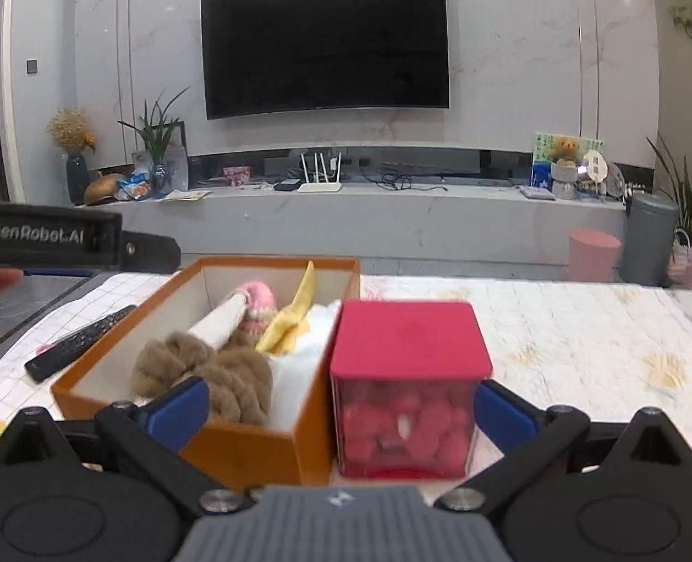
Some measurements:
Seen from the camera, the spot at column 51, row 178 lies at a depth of 202.2 centimeters.
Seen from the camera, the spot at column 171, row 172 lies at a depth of 205.0 centimeters.
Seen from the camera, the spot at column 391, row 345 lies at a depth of 31.1 centimeters.
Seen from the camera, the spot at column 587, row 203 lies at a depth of 162.0 centimeters.
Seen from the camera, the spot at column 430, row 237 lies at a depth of 179.5 centimeters.
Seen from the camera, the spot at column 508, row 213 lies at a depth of 169.0 centimeters.
